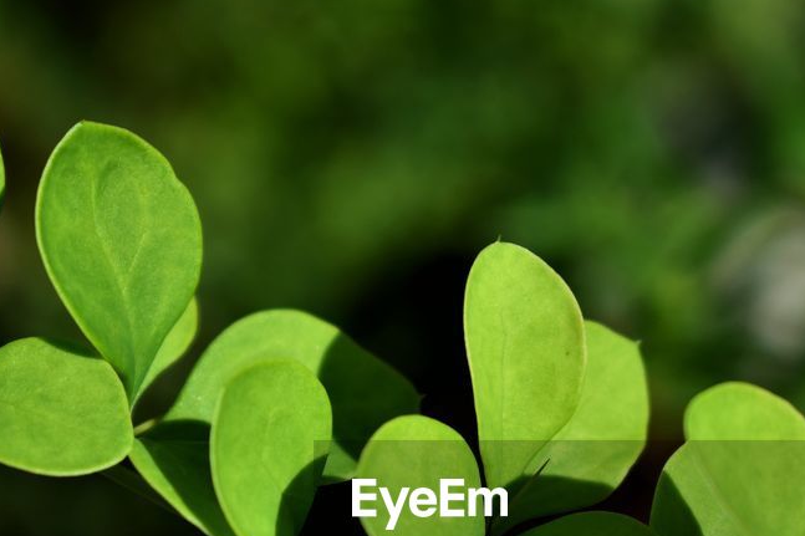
I'm curious how long the green leaf at (x=120, y=244) is. (in centimeters) Digits only.
2.2
need width of the green leaf at (x=120, y=244)
(in centimeters) Digits only.
1.3
